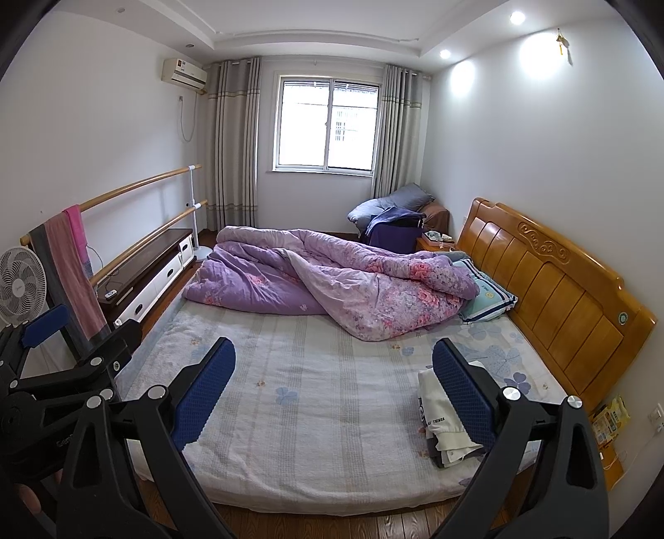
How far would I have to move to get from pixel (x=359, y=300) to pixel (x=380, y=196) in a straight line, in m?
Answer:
2.601 meters
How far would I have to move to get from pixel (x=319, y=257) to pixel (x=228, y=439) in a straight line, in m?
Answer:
1.347 meters
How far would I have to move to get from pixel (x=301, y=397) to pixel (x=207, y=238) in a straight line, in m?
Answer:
3.211 meters
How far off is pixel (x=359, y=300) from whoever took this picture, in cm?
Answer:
130.9 centimeters
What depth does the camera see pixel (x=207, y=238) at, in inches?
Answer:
135.6 inches
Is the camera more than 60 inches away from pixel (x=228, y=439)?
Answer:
nope
